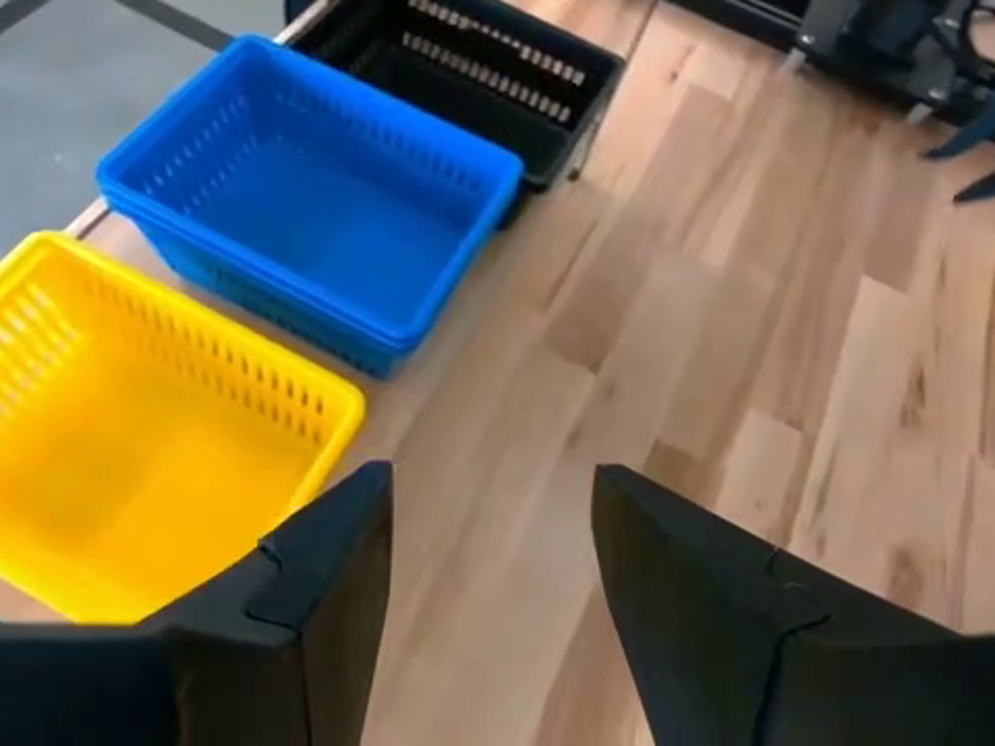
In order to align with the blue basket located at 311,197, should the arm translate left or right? Left.
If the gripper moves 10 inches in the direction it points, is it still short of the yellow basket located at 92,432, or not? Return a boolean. False
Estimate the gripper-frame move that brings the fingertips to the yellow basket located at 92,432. Left: 6.9 inches, down: 2.9 inches, forward: 7.3 inches.
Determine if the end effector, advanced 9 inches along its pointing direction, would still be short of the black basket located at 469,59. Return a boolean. True
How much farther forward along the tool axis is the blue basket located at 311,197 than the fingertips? About 10.8 inches.
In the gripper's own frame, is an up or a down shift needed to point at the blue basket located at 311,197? Up.
